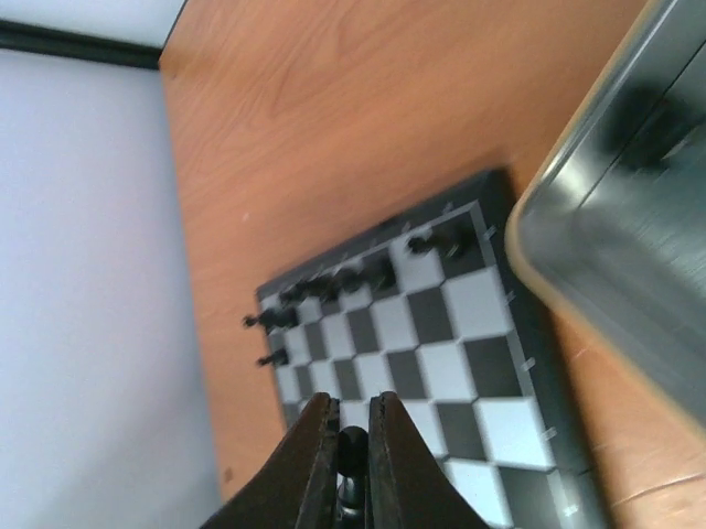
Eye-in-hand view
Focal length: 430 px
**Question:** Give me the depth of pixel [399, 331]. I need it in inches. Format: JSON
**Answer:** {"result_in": 10.3}

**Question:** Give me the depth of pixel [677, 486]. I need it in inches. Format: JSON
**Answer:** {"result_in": 6.7}

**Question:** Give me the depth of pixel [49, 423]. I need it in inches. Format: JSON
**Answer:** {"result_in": 22.0}

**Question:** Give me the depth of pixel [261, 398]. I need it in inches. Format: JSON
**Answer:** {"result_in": 18.6}

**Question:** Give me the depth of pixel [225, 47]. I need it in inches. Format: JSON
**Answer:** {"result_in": 17.9}

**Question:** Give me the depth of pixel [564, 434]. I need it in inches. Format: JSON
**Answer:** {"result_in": 7.4}

